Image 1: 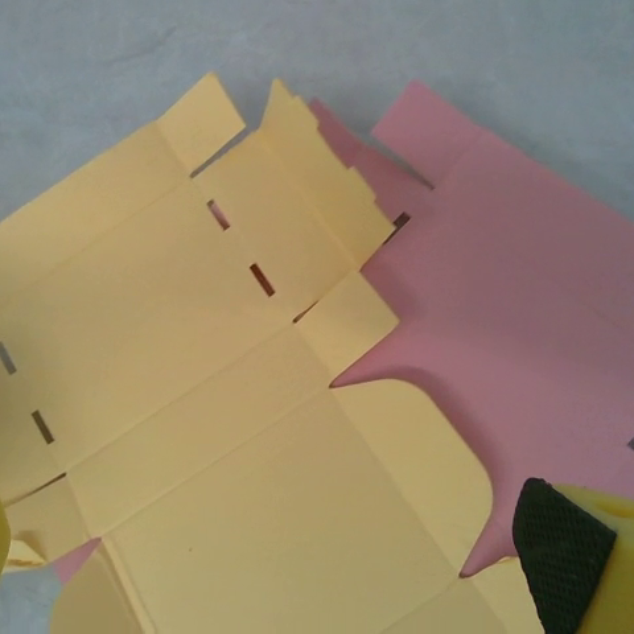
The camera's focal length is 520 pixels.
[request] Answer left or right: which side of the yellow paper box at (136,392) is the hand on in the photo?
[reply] right
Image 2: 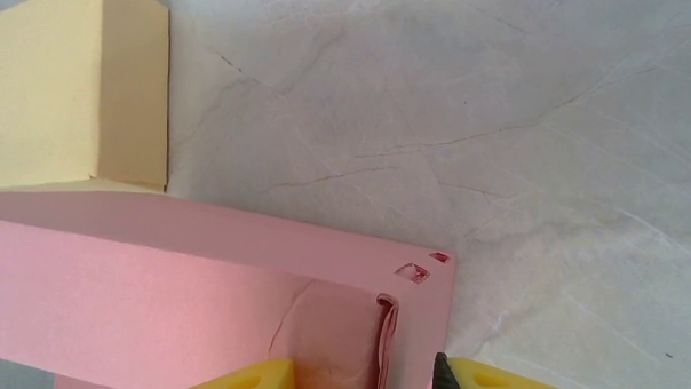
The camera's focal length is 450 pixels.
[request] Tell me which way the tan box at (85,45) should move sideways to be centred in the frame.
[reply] right
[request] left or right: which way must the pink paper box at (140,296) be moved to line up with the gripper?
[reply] right
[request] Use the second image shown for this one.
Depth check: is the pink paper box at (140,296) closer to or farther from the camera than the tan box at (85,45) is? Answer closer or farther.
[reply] closer
